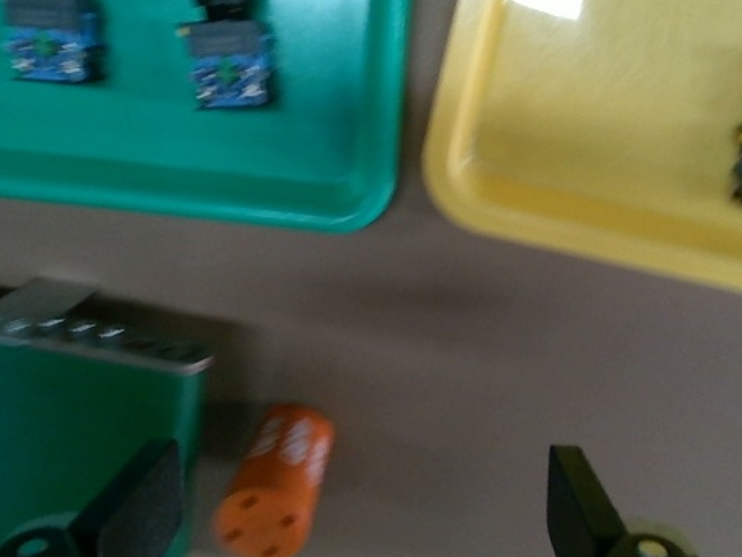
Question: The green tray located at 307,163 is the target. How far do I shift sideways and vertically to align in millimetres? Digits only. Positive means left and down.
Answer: (42, -76)

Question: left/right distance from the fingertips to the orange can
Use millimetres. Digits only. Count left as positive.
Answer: 59

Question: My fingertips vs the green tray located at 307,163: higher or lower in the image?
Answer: lower

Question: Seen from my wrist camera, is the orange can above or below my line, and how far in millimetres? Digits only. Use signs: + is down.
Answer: 94

